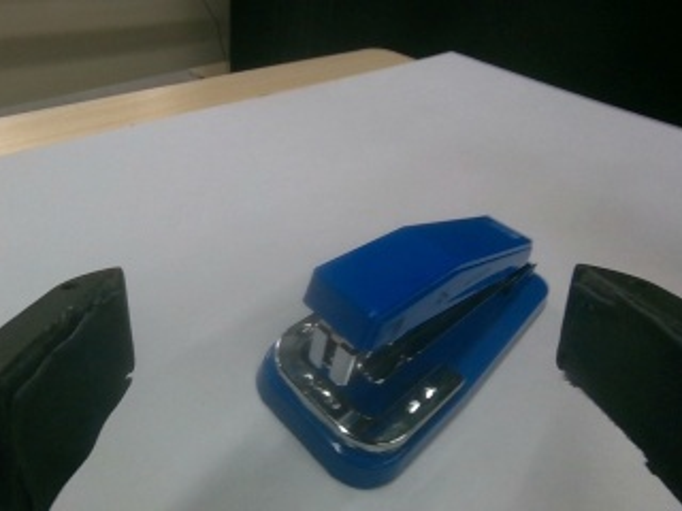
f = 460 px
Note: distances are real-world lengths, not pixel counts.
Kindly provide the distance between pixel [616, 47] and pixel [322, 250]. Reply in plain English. Around 0.652m, point to point.
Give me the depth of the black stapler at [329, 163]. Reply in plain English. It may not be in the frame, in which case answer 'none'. none
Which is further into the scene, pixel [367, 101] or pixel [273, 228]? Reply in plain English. The more distant is pixel [367, 101].
